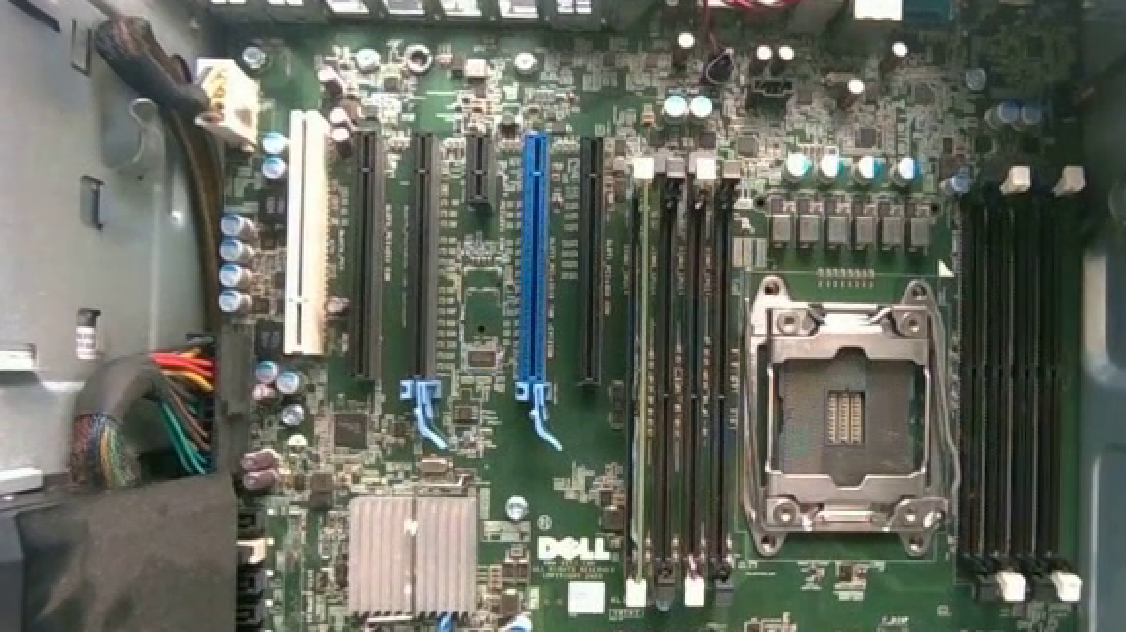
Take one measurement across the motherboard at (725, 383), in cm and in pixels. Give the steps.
Real size: about 30.9 cm
Endpoints: (250, 381), (1073, 385)
Apparent size = sqrt((1073 - 250)^2 + (385 - 381)^2) = 823 px
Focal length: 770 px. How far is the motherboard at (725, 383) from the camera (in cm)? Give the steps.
Depth = focal length * real size / apparent size = 770 * 30.9 / 823 = 28.9 cm
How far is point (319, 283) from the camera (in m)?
0.28
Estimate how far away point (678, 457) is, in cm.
28.5
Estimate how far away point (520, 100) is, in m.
0.29
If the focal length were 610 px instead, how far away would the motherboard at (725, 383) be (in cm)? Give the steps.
Depth = focal length * real size / apparent size = 610 * 30.9 / 823 = 22.9 cm
